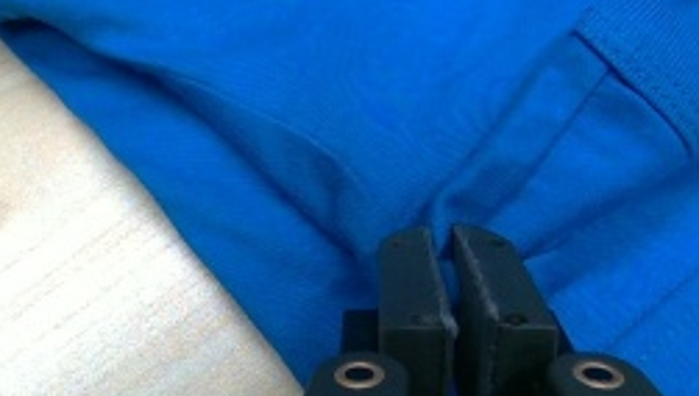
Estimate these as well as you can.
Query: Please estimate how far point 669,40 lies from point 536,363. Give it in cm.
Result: 8.9 cm
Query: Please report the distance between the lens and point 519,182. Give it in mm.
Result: 111 mm
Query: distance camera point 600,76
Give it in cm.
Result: 12.1 cm
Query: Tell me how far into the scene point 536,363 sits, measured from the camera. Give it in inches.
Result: 2.8 in
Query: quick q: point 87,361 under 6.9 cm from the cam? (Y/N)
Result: N
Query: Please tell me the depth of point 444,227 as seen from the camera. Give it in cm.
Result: 10.5 cm
